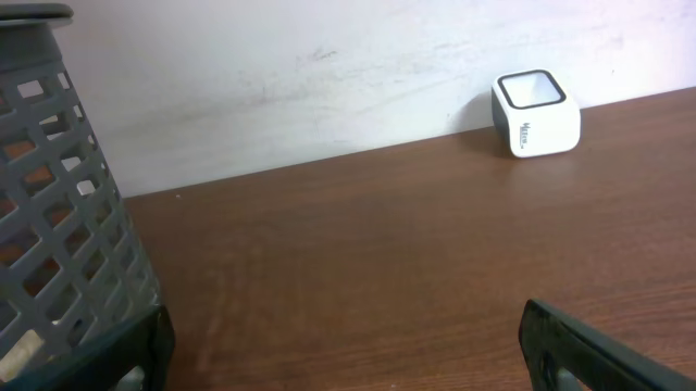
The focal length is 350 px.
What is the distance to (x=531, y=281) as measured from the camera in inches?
12.21

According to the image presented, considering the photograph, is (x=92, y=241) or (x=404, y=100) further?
(x=404, y=100)

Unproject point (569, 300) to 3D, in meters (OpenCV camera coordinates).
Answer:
(0.180, 0.085, 0.286)

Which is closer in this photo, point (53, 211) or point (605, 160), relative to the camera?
point (53, 211)

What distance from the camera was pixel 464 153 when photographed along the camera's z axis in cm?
54.2

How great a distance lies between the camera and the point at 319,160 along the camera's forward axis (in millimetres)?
640

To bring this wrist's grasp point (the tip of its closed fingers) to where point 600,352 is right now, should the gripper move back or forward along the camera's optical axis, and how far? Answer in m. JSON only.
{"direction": "back", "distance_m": 0.028}

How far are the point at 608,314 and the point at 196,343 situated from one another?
353 mm

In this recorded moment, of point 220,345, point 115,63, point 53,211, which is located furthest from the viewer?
point 115,63

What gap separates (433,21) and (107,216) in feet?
1.617

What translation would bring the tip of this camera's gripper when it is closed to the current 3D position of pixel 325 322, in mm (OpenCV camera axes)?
(-21, 81, 225)

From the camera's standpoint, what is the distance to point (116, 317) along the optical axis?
10.36 inches

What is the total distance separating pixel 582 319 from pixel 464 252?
116 millimetres

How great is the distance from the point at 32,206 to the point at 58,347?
8.3cm

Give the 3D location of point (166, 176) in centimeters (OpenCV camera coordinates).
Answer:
(-34.6, -3.7, 66.5)

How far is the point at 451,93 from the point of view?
1.917 feet

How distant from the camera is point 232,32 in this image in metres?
0.540

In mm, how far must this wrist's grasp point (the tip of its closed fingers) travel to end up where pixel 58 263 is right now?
218

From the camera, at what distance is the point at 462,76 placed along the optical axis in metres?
0.570

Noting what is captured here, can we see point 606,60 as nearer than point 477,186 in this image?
No

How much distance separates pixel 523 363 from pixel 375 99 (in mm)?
449

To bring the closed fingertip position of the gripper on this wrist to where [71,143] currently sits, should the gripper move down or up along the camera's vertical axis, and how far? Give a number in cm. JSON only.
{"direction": "up", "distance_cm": 7.0}

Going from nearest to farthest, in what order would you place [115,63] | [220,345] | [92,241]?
[92,241], [220,345], [115,63]

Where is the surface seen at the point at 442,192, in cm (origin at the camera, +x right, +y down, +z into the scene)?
(12.1, -0.5, 46.3)

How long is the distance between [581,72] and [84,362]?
695mm

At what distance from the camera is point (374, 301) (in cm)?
33.0

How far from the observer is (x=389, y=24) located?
20.95 inches
